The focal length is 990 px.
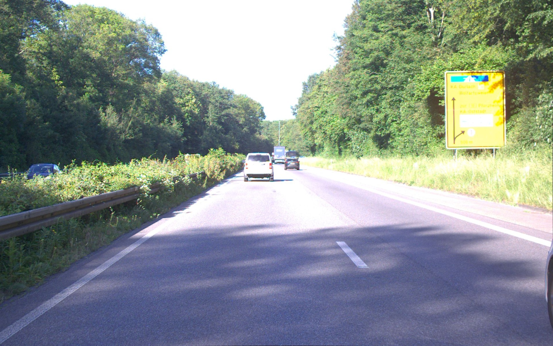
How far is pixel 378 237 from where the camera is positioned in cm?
1886

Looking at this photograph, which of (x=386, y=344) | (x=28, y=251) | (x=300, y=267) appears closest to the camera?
(x=386, y=344)

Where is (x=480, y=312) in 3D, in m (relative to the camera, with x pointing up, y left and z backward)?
(-1.41, -2.05, -9.82)

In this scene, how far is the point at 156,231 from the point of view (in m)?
19.9

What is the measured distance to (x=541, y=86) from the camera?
4833 centimetres

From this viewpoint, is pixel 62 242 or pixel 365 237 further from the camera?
pixel 365 237

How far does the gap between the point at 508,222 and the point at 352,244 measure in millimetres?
7381

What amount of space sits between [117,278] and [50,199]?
262 cm

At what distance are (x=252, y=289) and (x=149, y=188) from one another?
43.9ft

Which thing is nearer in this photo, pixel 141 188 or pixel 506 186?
pixel 141 188

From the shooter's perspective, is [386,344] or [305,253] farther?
[305,253]

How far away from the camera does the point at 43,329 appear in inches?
345

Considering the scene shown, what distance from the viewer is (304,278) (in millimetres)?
12480

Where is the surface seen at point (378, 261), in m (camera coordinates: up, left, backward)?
(-1.35, -1.52, -14.51)

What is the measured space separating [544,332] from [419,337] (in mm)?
1239

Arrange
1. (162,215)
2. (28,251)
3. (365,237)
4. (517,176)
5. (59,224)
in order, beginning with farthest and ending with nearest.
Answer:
(517,176), (162,215), (365,237), (59,224), (28,251)

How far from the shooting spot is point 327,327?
899cm

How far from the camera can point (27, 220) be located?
12.9 meters

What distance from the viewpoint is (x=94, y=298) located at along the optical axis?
1067 cm

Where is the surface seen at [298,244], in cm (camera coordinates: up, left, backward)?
(-131, -41, -1740)

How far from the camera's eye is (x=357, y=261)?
14.5 meters

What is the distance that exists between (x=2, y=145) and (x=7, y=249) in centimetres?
6194

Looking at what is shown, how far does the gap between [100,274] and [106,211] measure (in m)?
7.42
